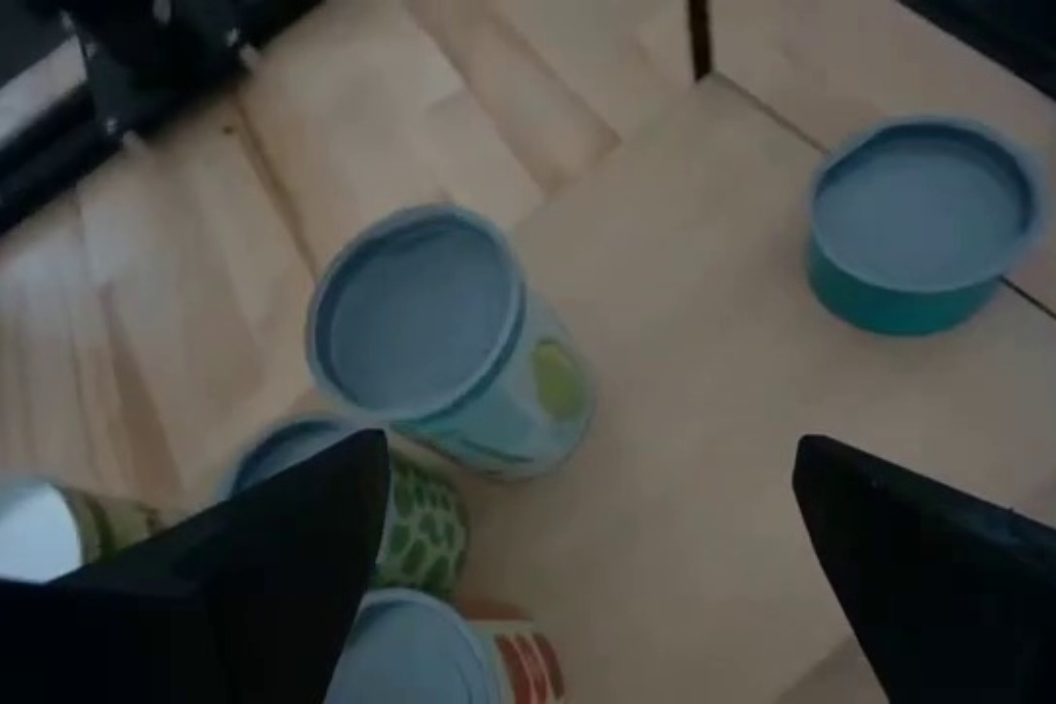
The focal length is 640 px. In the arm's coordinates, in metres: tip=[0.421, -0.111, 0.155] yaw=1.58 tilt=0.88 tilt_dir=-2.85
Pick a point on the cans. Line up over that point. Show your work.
Cans: pixel (439, 333)
Where the gripper would land: (702, 576)
Error right in the picture: about -0.058 m
Error up in the picture: about 0.060 m
Picture right, in the arm's axes = (cos(yaw), sin(yaw)) = (cos(1.58), sin(1.58)) = (-0.009, 1.000)
Picture up, in the arm's axes = (-sin(yaw), cos(yaw)) = (-1.000, -0.009)
Move = error right * picture right + error up * picture up = -0.058 * (-0.009, 1.000) + 0.060 * (-1.000, -0.009) = (-0.059, -0.059) m
Target = tip + move = (0.421, -0.111) + (-0.059, -0.059) = (0.362, -0.170) m
Length of the move = sqrt((-0.059)^2 + (-0.059)^2) = 0.083 m
Lined up before moving (within 0.02 m)? 0.083 >= 0.02, so no
